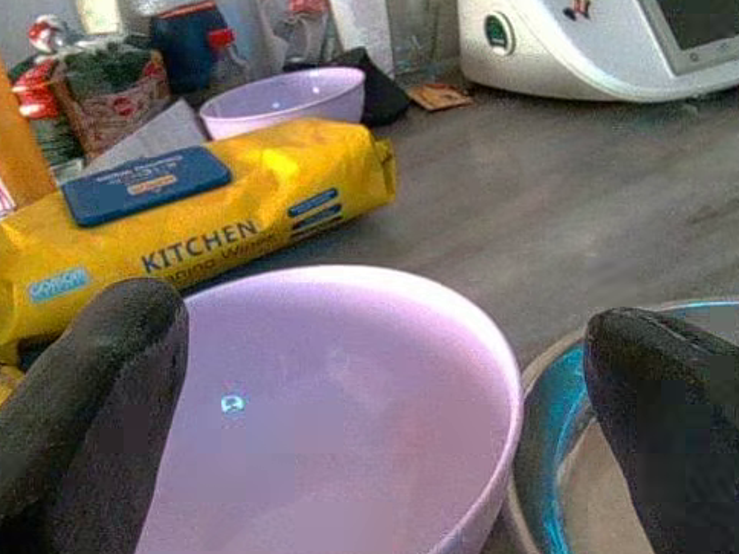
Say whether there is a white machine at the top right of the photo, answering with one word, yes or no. Yes
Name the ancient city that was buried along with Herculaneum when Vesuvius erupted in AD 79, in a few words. Pompeii
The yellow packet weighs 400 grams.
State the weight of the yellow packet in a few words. 400 grams
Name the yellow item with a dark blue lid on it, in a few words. A pack of kitchen cleaning wipes
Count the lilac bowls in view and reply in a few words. Two bowls
How far is the spot at x=735, y=164 from me, looking through this camera? 384 millimeters
Need the closer of the lilac bowl near x=315, y=449 and the spot at x=6, y=295 to the camera. the lilac bowl near x=315, y=449
